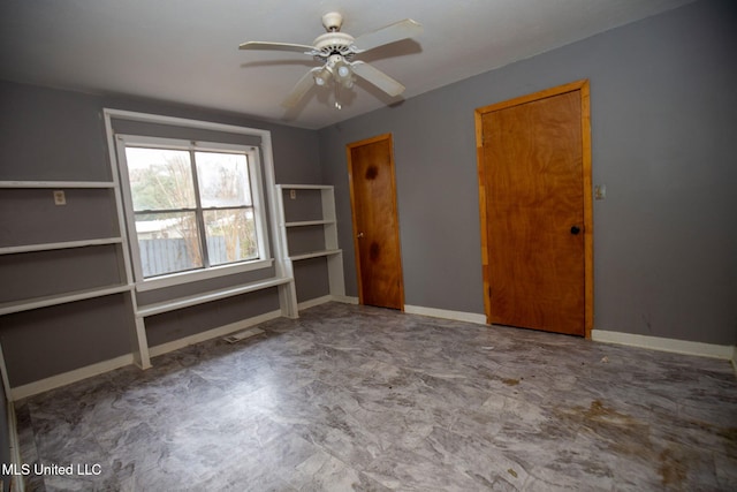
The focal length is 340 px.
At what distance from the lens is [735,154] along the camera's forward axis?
230 cm

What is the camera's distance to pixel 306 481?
1651 millimetres

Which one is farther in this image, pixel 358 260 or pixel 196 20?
pixel 358 260

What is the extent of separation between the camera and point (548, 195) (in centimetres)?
308

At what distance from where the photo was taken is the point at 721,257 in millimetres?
2416

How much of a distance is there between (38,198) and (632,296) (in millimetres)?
4980

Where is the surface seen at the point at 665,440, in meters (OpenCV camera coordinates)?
(1.53, 1.00, 1.73)

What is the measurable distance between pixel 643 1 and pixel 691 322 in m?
2.34

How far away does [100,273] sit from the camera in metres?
3.10

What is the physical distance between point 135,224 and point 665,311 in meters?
4.73

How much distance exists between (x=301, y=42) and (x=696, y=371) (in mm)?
3653

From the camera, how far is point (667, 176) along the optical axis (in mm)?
2545

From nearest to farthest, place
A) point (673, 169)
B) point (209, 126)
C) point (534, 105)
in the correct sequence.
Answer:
point (673, 169) < point (534, 105) < point (209, 126)

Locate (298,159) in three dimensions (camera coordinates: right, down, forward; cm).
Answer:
(-99, -122, 476)

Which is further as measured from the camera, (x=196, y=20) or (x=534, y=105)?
(x=534, y=105)

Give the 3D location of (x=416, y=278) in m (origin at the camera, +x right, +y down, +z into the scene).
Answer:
(0.59, 0.40, 4.16)

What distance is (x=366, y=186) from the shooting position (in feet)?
14.8

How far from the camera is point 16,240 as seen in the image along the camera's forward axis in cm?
270

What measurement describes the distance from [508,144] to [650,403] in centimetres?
232

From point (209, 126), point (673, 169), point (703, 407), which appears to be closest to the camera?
point (703, 407)

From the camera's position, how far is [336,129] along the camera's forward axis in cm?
472

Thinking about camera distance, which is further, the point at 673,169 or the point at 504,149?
the point at 504,149

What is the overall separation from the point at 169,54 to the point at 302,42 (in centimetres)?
99
